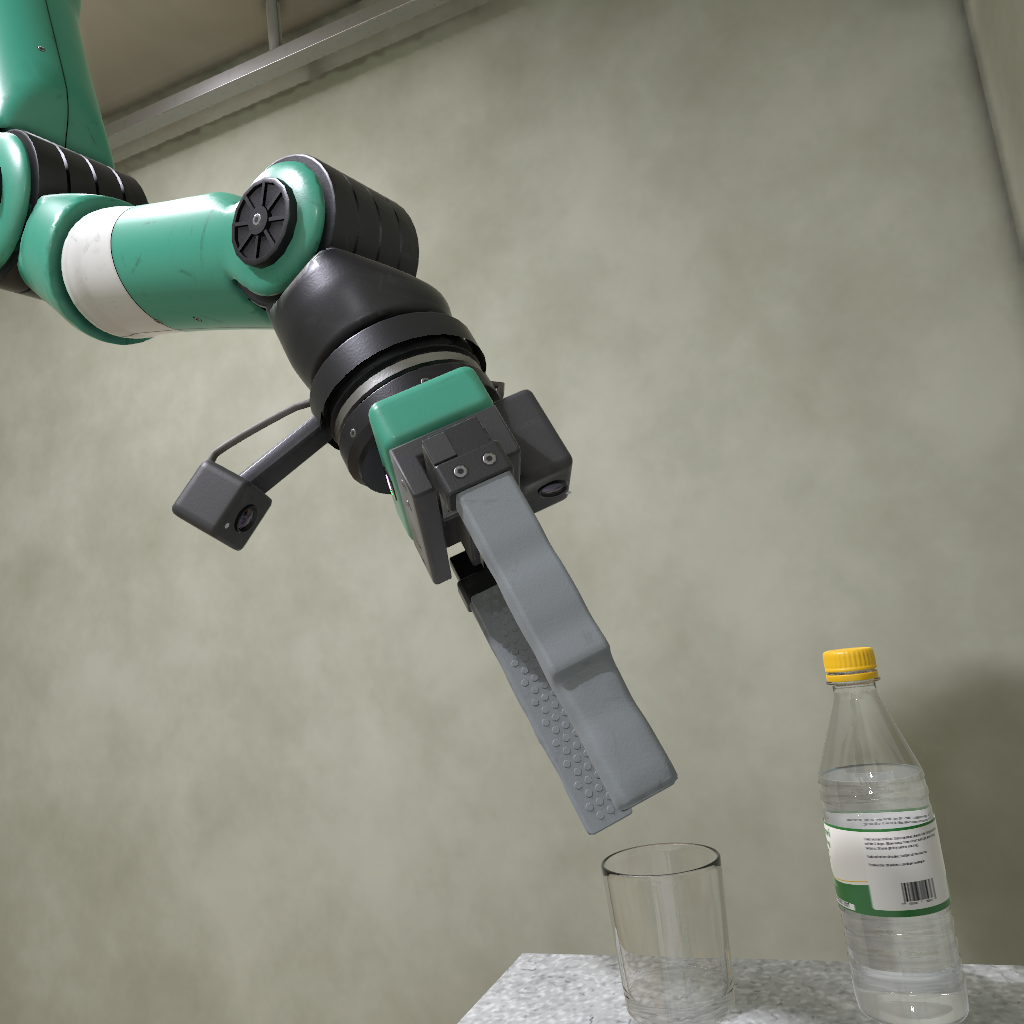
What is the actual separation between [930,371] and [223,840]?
71.26 inches

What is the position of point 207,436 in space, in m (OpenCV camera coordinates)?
(-0.768, -0.190, 2.081)

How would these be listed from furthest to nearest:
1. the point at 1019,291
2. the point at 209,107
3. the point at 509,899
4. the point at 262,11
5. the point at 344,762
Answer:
the point at 209,107 → the point at 262,11 → the point at 344,762 → the point at 509,899 → the point at 1019,291

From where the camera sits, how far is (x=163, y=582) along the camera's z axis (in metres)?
2.086

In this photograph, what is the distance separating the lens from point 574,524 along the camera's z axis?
1688 millimetres

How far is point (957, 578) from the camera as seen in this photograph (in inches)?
55.74

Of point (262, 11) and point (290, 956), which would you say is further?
point (262, 11)

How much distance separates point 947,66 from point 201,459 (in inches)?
71.33

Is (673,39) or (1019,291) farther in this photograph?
(673,39)

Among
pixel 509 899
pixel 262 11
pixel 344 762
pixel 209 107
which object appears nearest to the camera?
pixel 509 899

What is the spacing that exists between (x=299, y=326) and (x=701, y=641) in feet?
4.491

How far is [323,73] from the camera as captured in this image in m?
2.060

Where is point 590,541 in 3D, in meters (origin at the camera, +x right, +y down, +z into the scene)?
(0.159, 0.060, 1.671)

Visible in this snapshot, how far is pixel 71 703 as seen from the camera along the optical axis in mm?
2163

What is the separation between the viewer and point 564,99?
1797 mm

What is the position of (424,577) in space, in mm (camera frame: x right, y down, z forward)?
(-191, 143, 1806)

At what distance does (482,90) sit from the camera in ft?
6.163

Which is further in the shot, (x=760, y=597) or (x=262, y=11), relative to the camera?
(x=262, y=11)

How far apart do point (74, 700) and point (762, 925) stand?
1751 mm

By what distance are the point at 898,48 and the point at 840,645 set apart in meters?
1.115

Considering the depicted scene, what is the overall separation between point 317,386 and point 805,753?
140.3 cm

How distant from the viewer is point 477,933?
5.499ft

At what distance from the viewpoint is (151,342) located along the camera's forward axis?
2.187 metres
